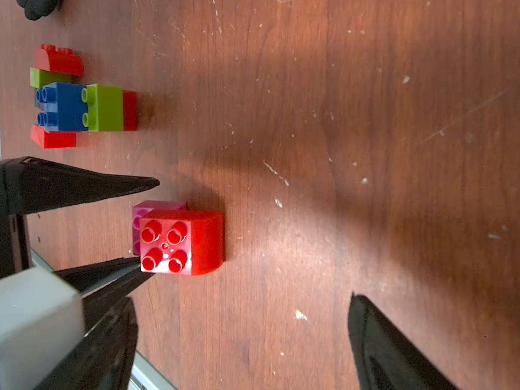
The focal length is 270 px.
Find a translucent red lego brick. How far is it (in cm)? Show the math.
Location: (181, 236)
Edge pixels: (140, 240), (223, 244)
Size in the image = √((223 - 140)² + (244 - 240)²) = 83 px
Real size ≈ 4.8 cm
Depth = focal length × real size / size in the image = 270 × 4.8 / 83 = 15.6 cm
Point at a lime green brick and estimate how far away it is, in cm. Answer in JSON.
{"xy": [102, 97], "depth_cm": 19.4}
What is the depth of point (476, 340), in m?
0.10
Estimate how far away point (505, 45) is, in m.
0.09
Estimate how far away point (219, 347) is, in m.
0.18
